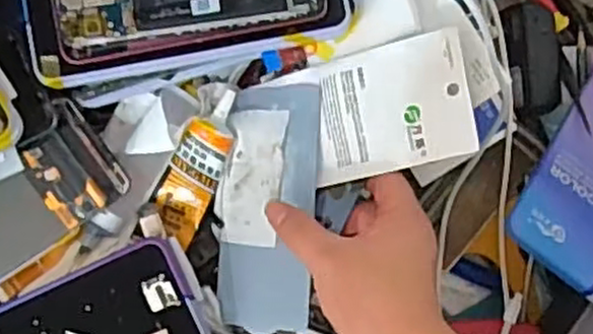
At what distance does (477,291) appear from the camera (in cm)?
52.6

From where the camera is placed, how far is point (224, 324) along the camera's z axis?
49.4 centimetres

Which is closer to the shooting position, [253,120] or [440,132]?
[440,132]

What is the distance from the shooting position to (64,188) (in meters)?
0.471

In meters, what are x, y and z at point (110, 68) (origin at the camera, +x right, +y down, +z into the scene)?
(-0.112, -0.060, 0.453)

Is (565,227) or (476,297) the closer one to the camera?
(565,227)

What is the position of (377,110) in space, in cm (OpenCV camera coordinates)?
(5.1, -3.6, 46.4)

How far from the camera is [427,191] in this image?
20.07 inches

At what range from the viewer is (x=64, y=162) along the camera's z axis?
467 millimetres

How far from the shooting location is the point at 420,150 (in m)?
0.447

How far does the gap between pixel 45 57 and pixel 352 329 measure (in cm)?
23.4

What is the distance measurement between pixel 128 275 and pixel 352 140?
16.6 cm

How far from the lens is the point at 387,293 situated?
391 mm

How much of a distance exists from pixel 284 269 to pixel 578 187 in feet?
0.643

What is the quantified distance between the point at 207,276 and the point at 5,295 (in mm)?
128

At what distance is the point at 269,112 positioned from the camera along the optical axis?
0.497 m

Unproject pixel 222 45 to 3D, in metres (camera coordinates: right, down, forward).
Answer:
(-0.044, -0.074, 0.449)

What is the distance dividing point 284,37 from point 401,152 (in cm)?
10.0

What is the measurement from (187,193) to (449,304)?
0.199 meters

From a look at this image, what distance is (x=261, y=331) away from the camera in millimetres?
481
